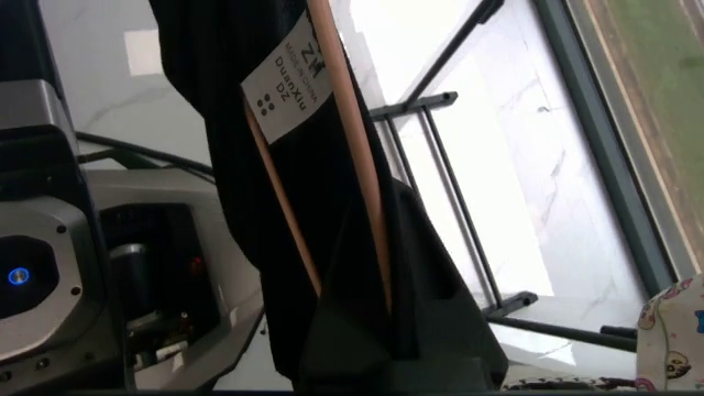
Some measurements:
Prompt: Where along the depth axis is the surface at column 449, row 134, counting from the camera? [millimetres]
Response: approx. 1167 mm

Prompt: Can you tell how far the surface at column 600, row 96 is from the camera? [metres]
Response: approx. 1.251 m

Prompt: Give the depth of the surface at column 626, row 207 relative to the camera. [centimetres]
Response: approx. 119.1 cm

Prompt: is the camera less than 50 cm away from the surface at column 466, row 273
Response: no

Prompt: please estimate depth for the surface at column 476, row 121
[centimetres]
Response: approx. 119.9 cm

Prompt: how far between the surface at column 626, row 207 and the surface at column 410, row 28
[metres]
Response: approx. 0.954 m

